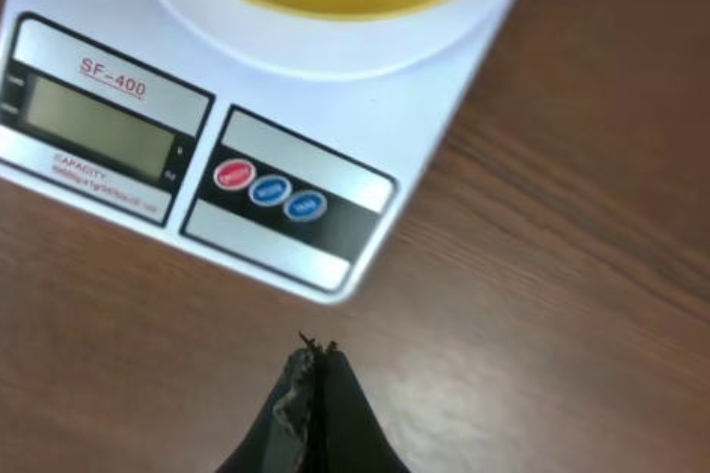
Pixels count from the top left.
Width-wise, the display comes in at 17 millimeters.
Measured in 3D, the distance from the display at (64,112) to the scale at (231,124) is 59 millimeters.
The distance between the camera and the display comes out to 172 millimeters.
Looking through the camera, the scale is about 175 millimeters away.
